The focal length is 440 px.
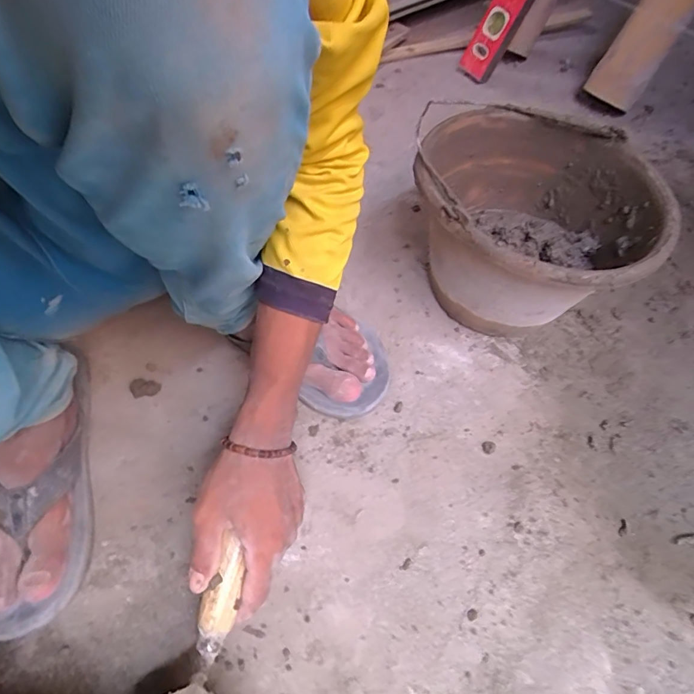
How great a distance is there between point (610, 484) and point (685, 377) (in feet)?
0.549

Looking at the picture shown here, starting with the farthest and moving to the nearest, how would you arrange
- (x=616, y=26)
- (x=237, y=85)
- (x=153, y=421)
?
(x=616, y=26), (x=153, y=421), (x=237, y=85)

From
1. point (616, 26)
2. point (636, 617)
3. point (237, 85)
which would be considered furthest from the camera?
point (616, 26)

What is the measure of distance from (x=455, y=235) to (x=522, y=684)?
36.4 cm

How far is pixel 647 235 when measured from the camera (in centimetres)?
41.2

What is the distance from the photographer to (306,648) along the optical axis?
0.354 m

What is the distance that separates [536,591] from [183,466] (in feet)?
1.117

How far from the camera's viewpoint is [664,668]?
34.9cm

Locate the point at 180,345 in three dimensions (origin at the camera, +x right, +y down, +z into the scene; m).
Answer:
(-0.190, -0.001, 0.506)

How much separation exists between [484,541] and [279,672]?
0.658 ft

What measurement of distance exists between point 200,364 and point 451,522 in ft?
1.009

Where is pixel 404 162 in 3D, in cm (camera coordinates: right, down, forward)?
(9.2, -29.5, 70.7)

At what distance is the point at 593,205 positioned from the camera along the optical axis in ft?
1.602

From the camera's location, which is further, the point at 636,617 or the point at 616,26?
the point at 616,26

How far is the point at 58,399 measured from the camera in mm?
389

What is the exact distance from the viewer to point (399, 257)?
58.2 centimetres

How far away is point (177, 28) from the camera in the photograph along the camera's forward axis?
0.121 meters

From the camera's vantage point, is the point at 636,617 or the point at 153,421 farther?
the point at 153,421

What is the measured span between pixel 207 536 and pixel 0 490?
19.3 cm

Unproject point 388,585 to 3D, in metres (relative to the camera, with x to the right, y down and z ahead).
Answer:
(0.036, 0.205, 0.379)

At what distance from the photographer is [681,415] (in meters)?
0.462

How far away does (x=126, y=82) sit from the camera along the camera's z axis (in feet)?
0.418

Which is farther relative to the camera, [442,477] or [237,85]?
[442,477]
